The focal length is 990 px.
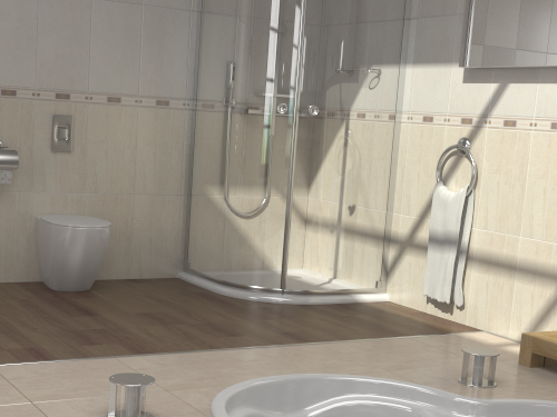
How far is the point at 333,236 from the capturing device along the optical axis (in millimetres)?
5439

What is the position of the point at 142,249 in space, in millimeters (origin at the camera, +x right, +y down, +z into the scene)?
(-806, 243, 5798)

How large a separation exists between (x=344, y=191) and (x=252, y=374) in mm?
1841

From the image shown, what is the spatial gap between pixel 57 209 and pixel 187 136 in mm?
906

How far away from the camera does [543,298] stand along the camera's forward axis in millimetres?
4676

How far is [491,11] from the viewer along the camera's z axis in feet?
16.1

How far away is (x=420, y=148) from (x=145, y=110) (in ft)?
5.17

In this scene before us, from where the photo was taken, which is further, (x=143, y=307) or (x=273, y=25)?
(x=273, y=25)

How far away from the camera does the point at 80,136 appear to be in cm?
552

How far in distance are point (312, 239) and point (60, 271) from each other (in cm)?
136

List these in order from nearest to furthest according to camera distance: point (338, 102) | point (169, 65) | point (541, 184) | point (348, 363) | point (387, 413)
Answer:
point (387, 413) → point (348, 363) → point (541, 184) → point (338, 102) → point (169, 65)

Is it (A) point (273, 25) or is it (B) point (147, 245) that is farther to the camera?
(B) point (147, 245)

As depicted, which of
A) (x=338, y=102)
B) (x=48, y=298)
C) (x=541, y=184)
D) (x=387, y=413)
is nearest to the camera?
(x=387, y=413)

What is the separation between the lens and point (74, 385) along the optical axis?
3480mm

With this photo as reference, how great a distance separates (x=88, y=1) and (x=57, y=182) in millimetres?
1008

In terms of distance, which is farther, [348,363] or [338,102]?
[338,102]

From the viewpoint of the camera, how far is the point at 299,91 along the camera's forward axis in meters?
5.28

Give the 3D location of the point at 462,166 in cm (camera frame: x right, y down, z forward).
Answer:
(94, -21, 516)

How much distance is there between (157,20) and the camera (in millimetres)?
5692

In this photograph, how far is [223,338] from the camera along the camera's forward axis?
440 cm

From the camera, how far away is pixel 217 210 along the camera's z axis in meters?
5.59

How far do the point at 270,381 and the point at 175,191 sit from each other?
7.81ft

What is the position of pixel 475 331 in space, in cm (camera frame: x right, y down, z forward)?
(98, 62, 495)
